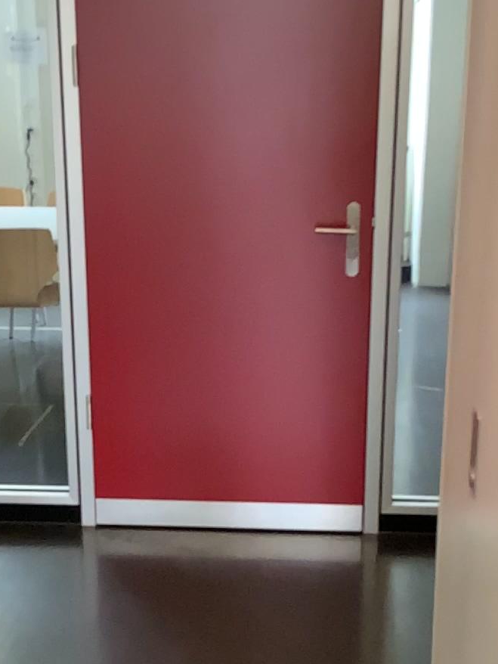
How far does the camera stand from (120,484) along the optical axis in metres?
4.14

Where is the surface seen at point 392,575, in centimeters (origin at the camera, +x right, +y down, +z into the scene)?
(46, 78, 385)

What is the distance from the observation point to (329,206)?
153 inches

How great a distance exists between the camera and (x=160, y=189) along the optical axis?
3880 mm

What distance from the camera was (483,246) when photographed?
6.84ft

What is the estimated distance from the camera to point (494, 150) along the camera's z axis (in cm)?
198

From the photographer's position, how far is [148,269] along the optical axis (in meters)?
3.94

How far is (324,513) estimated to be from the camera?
13.6ft

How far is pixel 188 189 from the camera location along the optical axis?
12.7 ft

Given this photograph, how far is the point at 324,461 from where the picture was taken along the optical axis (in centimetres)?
409
